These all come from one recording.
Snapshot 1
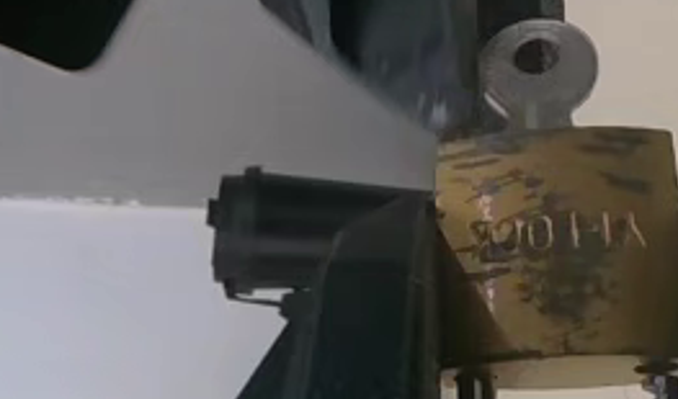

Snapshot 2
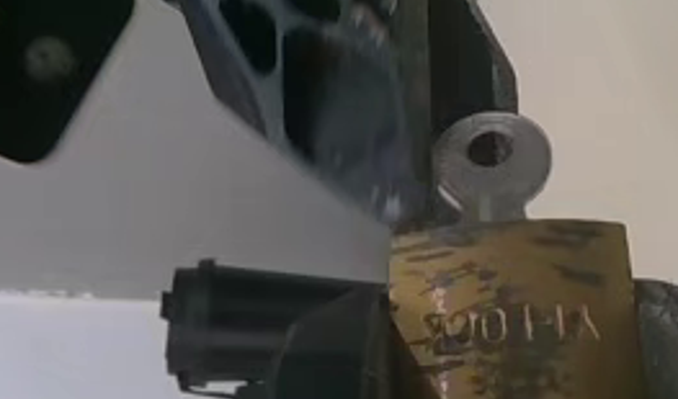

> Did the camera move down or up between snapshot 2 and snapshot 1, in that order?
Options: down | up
down
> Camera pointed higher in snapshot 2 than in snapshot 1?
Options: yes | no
yes
